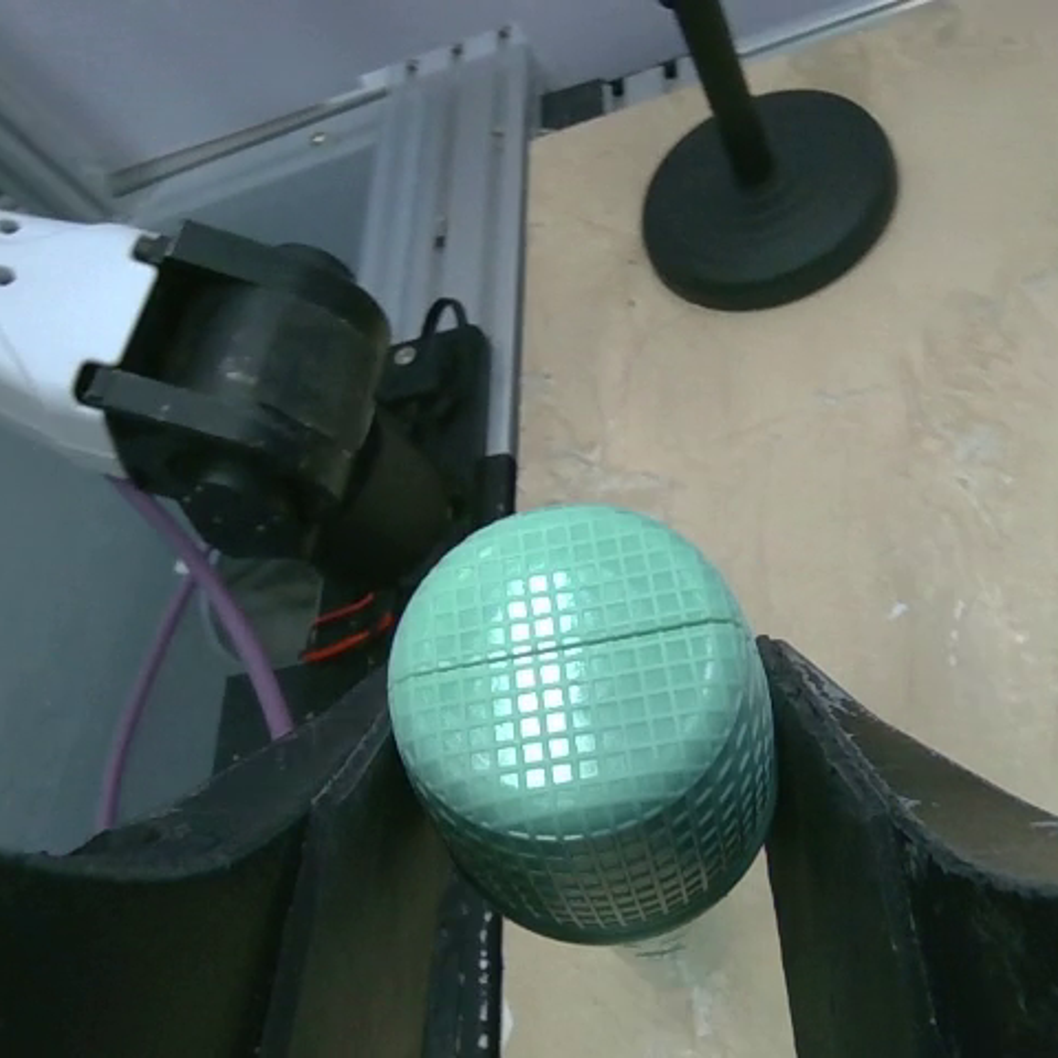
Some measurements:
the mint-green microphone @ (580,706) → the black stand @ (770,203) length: 14 inches
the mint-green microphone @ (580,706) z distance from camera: 4 inches
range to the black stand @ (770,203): 15 inches
